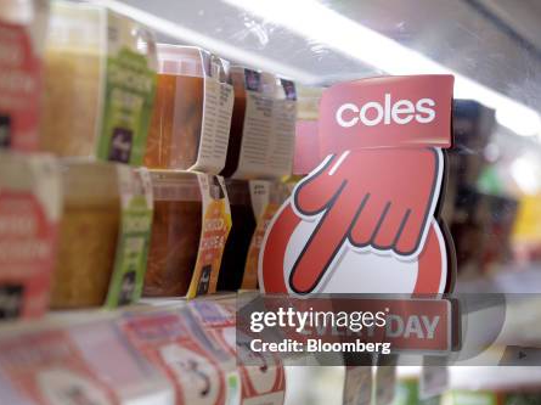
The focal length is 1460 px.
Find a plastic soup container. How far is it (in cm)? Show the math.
Position in the image: (190, 111)
Edge pixels: (186, 169), (193, 46)
Size in the image = √((193 - 186)² + (169 - 46)²) = 123 px
Real size ≈ 9.4 cm
Distance = focal length · real size / size in the image = 1460 · 9.4 / 123 = 111.6 cm
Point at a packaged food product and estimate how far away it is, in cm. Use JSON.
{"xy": [5, 235], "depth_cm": 86.3}
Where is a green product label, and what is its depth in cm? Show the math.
Position in the image: (131, 237)
Edge pixels: (123, 304), (140, 169)
Size in the image = √((140 - 123)² + (304 - 169)²) = 136 px
Real size ≈ 9.4 cm
Distance = focal length · real size / size in the image = 1460 · 9.4 / 136 = 100.9 cm
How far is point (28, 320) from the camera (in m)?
0.892
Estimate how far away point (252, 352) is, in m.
1.101
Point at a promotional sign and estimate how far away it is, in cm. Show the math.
Position in the image: (368, 195)
Edge pixels: (327, 292), (422, 76)
Size in the image = √((422 - 327)² + (292 - 76)²) = 236 px
Real size ≈ 18.9 cm
Distance = focal length · real size / size in the image = 1460 · 18.9 / 236 = 116.9 cm
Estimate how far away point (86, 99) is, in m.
0.950
